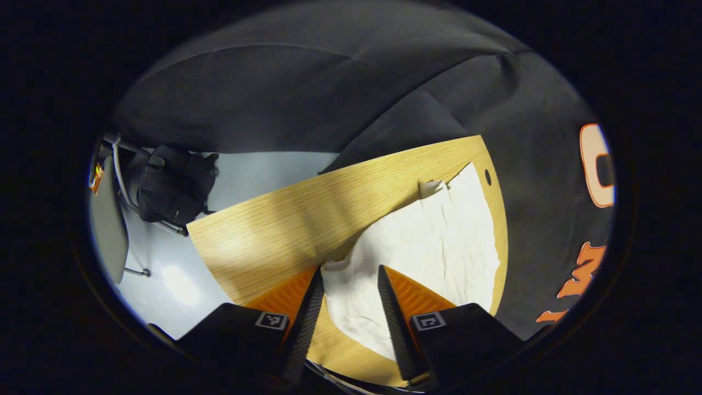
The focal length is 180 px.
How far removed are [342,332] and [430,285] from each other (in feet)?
0.453

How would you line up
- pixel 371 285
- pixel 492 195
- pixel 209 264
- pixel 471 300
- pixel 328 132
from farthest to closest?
pixel 328 132, pixel 492 195, pixel 471 300, pixel 371 285, pixel 209 264

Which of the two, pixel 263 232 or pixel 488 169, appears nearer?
pixel 263 232

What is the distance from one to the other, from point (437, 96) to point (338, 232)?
492 mm

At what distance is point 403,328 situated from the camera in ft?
0.198

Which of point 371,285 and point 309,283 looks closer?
point 309,283

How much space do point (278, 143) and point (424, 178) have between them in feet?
2.010

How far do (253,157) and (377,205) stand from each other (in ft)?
2.316

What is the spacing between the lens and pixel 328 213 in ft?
0.503

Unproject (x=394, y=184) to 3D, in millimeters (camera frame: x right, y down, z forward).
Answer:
(50, -22, 194)

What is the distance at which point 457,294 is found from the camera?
0.234 metres

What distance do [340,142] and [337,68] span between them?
17.24 inches

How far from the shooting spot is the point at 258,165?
2.233 feet

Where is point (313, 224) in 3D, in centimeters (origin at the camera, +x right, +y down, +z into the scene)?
(-3.1, 2.3, 14.6)

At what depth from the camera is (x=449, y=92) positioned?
33.9 cm

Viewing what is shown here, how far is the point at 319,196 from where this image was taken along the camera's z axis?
0.151 m

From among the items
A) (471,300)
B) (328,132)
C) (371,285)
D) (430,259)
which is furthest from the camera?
(328,132)

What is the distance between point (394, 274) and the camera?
0.126 meters

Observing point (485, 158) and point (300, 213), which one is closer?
point (300, 213)

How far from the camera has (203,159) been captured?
0.514 meters

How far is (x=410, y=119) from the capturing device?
474 mm

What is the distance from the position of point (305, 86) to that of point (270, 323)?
0.492 m

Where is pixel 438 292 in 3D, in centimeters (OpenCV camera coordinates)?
(13.4, 15.6, 20.8)
